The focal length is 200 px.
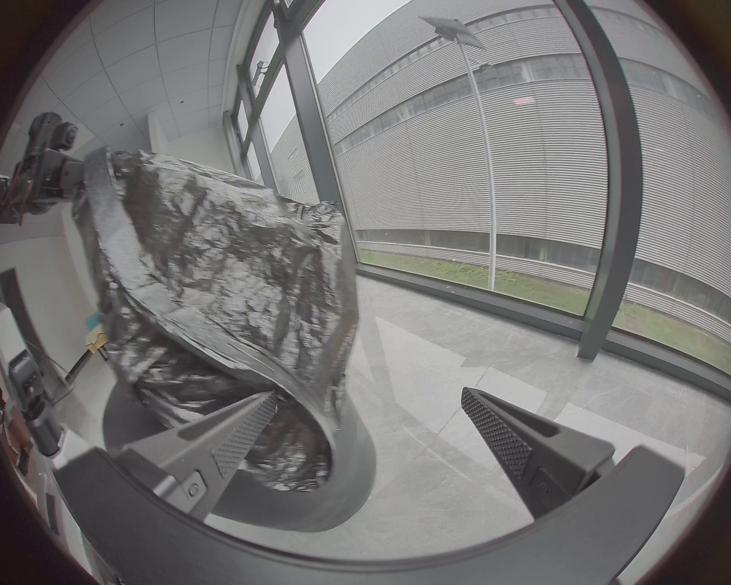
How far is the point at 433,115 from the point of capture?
55.8 centimetres

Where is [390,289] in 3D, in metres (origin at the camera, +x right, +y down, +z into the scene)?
(0.135, -0.022, 1.052)

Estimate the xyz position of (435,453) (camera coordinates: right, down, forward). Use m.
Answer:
(0.149, 0.340, 0.334)

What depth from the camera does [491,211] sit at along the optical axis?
59.2 cm

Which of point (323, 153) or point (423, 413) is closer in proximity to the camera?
point (423, 413)

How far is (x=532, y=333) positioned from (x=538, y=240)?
0.304m

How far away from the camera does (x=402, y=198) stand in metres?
0.871

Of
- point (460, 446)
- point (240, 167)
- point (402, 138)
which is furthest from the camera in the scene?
point (240, 167)

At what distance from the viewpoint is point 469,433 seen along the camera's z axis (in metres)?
0.349

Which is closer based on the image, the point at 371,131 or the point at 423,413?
the point at 423,413

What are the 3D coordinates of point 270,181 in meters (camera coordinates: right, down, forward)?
(-1.103, -1.298, 1.961)

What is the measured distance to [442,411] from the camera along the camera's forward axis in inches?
16.49

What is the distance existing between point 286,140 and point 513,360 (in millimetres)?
2108

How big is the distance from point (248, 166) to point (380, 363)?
3.490 m

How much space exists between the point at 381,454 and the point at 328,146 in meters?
1.471

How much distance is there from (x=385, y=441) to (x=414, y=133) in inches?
40.73

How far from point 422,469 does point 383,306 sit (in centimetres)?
68.0

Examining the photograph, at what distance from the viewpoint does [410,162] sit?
29.08 inches

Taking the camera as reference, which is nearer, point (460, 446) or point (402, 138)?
point (460, 446)

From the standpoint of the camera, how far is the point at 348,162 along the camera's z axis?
1.023 metres

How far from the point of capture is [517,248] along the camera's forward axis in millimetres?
574

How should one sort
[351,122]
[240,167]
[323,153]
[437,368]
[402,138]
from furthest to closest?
1. [240,167]
2. [323,153]
3. [351,122]
4. [402,138]
5. [437,368]

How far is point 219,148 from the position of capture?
92.13 inches
